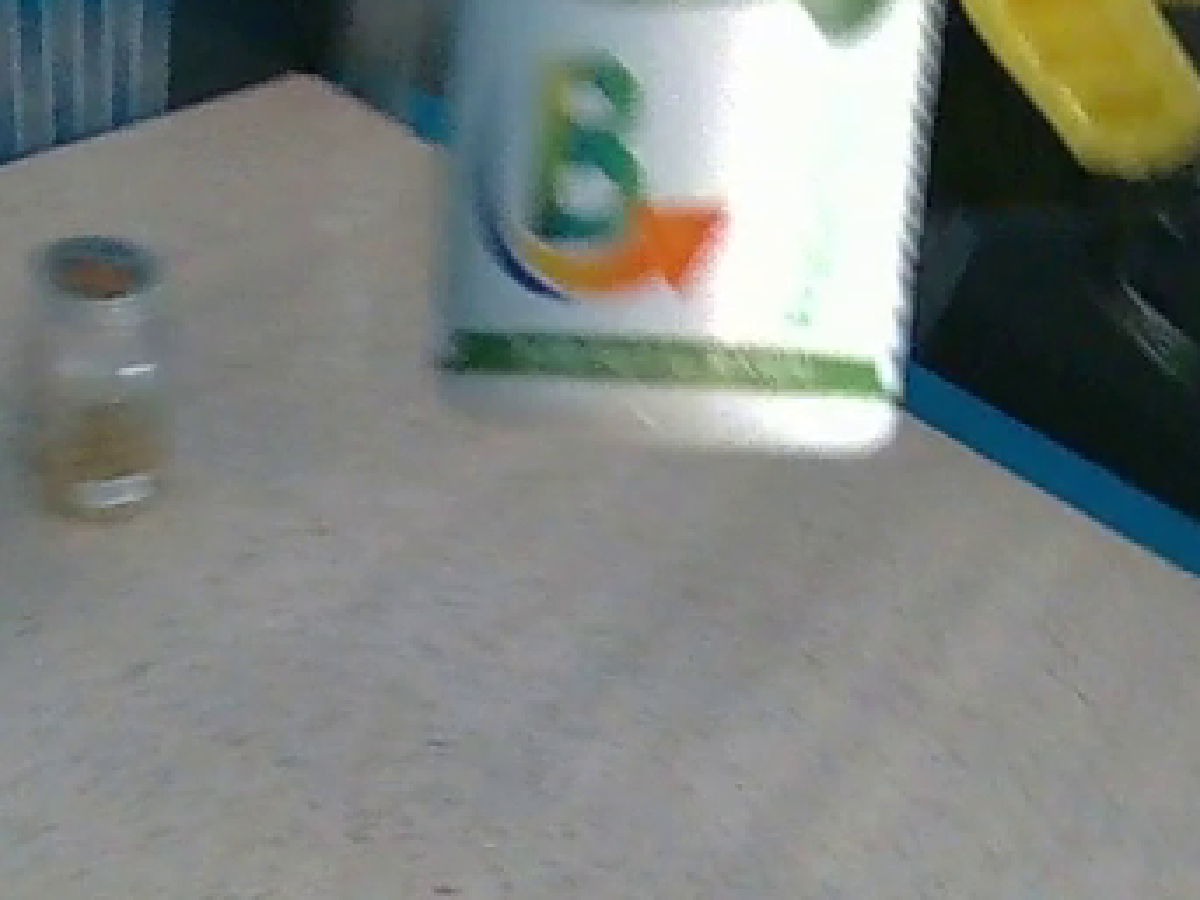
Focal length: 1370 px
Q: Splitting the image down the middle, would the left piece hold more or less of the small amber container at 96,379 than the right piece?
A: more
Q: With the camera held level facing south, which way from centre lies the small amber container at 96,379, west or east?
A: east
